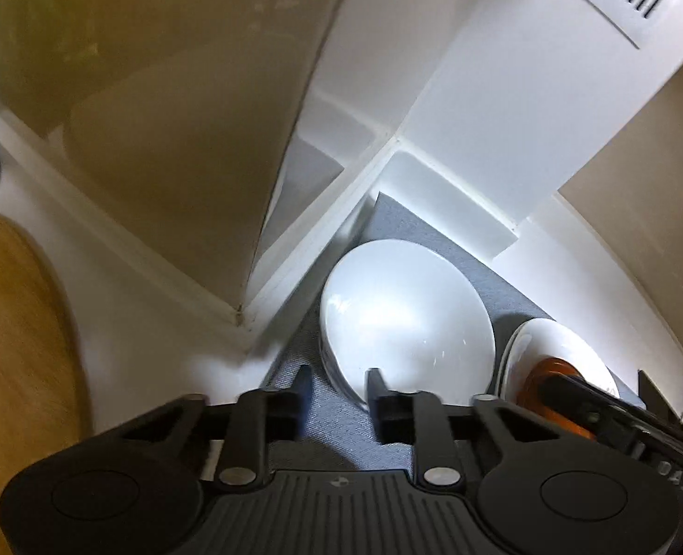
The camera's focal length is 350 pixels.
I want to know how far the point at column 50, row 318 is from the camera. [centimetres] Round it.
16
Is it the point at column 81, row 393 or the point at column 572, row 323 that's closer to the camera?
point at column 81, row 393
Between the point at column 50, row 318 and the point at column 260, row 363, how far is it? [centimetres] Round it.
14
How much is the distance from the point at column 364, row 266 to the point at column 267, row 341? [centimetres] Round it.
8
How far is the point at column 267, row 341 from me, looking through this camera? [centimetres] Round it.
22
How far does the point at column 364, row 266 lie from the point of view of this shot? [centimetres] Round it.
20
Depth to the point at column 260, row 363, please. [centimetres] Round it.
21
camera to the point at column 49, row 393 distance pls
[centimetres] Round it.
14
